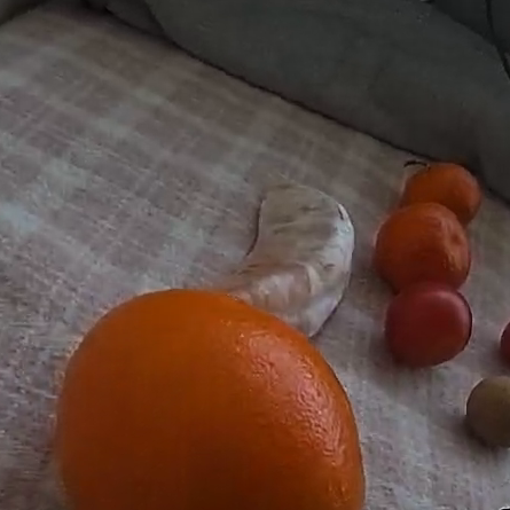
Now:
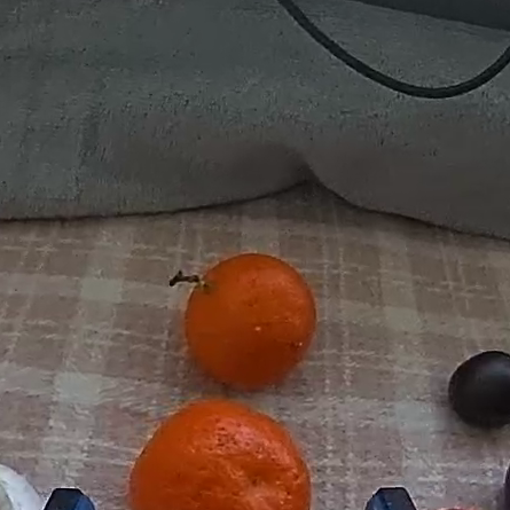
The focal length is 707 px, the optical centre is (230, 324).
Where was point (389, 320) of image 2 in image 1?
[504, 245]
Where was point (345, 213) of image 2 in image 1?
[488, 192]
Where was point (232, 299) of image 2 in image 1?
[441, 178]
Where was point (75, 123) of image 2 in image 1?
[367, 68]
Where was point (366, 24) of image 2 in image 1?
out of view
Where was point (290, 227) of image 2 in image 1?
hidden
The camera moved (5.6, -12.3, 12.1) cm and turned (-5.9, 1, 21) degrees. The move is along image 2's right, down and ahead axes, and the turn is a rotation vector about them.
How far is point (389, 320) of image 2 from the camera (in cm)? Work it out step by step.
Same point in image 1: (504, 245)
Lens distortion: too large to triangulate
Estimated depth ≈ 22.5 cm
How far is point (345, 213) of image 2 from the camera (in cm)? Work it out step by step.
Same point in image 1: (488, 192)
Lens distortion: too large to triangulate
Estimated depth ≈ 25.8 cm
